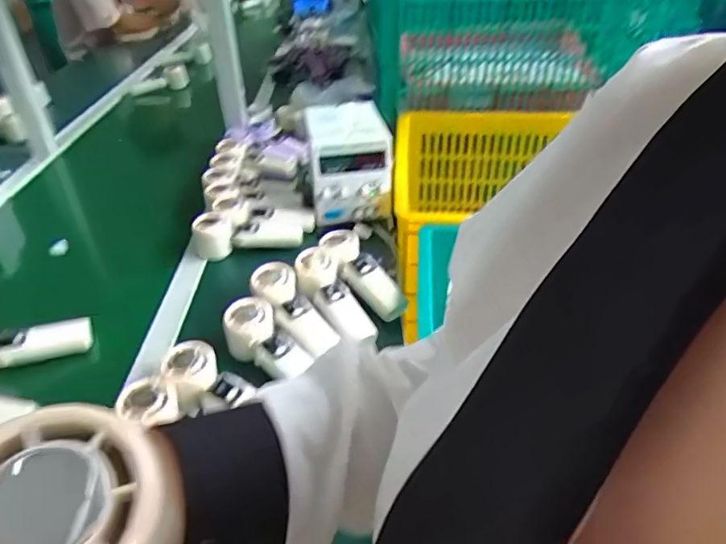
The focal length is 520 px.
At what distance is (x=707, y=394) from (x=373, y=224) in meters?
0.773

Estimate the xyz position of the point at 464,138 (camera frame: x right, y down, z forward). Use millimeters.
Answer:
(232, -303, 1185)

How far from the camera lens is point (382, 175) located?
0.850 meters

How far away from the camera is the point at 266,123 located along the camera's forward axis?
1.153m

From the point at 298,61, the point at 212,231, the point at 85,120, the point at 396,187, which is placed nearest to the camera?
the point at 212,231

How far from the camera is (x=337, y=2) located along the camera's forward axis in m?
2.428

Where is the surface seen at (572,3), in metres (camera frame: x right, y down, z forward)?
(0.430, -0.551, 1.070)

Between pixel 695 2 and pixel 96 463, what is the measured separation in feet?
4.344

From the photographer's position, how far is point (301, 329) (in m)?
0.648

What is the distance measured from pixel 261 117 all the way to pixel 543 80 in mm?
631

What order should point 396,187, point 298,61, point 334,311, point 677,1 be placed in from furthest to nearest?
point 298,61
point 677,1
point 396,187
point 334,311

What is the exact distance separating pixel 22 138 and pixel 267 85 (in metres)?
0.661

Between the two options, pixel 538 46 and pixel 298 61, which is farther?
pixel 298 61

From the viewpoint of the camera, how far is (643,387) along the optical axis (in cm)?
13.5

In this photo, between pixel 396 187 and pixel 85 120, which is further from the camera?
pixel 85 120

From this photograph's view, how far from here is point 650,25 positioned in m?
1.075

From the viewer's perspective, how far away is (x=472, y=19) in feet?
3.608

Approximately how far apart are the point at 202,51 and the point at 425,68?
1.004m

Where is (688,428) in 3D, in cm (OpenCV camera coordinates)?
(8.8, 4.2, 14.1)

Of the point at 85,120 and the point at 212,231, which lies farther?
the point at 85,120

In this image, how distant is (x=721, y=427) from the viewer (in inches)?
5.33

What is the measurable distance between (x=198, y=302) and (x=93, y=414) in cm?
67.9

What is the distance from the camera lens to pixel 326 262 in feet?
2.407
